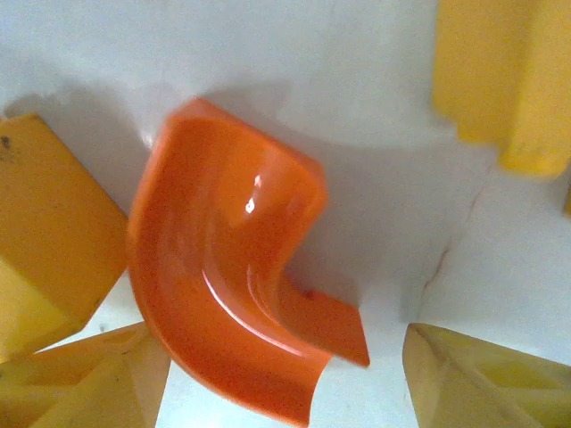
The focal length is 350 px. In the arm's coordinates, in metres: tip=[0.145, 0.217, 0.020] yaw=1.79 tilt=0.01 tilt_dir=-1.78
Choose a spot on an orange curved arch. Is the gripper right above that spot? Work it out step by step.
Orange curved arch: at (233, 285)
Where the gripper would land: (288, 337)
Error right in the image ≈ -0.013 m
Error up in the image ≈ 0.018 m
Image right, in the arm's axes = (cos(yaw), sin(yaw)) = (cos(1.79), sin(1.79)) = (-0.217, 0.976)
Image up, in the arm's axes = (-sin(yaw), cos(yaw)) = (-0.976, -0.217)
Move = error right · image right + error up · image up = -0.013 · (-0.217, 0.976) + 0.018 · (-0.976, -0.217) = (-0.015, -0.017) m
New position = tip + move = (0.145, 0.217) + (-0.015, -0.017) = (0.130, 0.200) m
Length of the move = √((-0.015)² + (-0.017)²) = 0.023 m
Lined up (within 0.02 m)? 0.023 ≥ 0.02, so no
